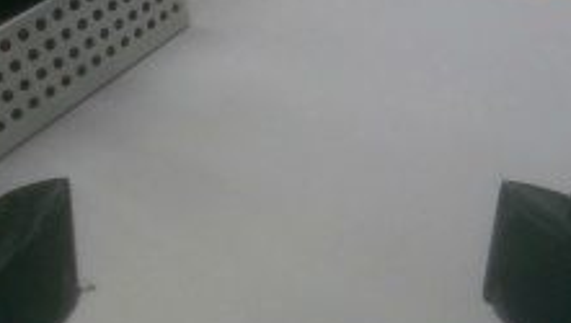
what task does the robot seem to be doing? not clear, nothing is being held
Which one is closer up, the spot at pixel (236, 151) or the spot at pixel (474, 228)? Out of the spot at pixel (236, 151) and the spot at pixel (474, 228), closest to the camera is the spot at pixel (474, 228).
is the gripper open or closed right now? it's open, with its two fingers spread wide apart.
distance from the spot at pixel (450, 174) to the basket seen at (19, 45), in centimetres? The basket seen at (19, 45) lies at a distance from the spot at pixel (450, 174) of about 28.6 cm.
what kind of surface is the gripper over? it's over a plain, smooth, whitish-grey surface.
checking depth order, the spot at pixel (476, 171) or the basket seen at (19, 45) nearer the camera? Between the spot at pixel (476, 171) and the basket seen at (19, 45), the one more in the foreground is the spot at pixel (476, 171).
